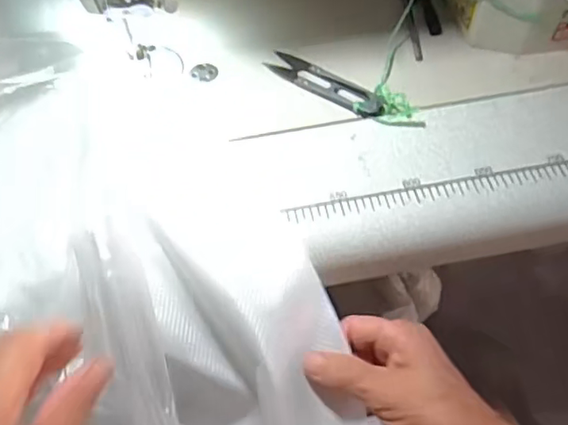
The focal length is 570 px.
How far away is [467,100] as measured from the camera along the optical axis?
0.41 meters

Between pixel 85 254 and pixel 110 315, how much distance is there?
3.9 cm

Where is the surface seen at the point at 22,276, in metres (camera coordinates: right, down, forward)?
(-0.159, 0.039, 0.350)

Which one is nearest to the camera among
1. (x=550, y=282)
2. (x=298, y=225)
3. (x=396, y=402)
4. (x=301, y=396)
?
(x=396, y=402)

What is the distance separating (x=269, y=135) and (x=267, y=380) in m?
0.17

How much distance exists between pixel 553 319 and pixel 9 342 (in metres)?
0.62

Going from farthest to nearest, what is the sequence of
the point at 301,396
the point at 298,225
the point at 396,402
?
the point at 298,225, the point at 301,396, the point at 396,402

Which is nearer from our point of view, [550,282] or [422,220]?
[422,220]

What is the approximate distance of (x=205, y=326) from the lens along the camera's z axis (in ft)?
1.16

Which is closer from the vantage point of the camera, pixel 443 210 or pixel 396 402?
pixel 396 402

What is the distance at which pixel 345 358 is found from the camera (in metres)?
0.33

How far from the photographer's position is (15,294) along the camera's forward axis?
0.34 m

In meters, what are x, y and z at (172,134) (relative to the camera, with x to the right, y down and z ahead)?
(-0.079, -0.055, 0.405)

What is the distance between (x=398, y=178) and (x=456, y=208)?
4.2cm

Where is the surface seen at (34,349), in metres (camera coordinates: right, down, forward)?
(-0.100, 0.055, 0.229)

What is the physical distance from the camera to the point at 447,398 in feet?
0.98

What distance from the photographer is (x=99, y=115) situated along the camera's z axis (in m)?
0.40

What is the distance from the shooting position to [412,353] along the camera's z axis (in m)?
0.32

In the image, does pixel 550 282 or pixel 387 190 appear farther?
pixel 550 282

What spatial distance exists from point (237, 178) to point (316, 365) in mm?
136

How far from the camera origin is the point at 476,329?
754 millimetres

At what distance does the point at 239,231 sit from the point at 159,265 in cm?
5.3

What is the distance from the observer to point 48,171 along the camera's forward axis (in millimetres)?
377
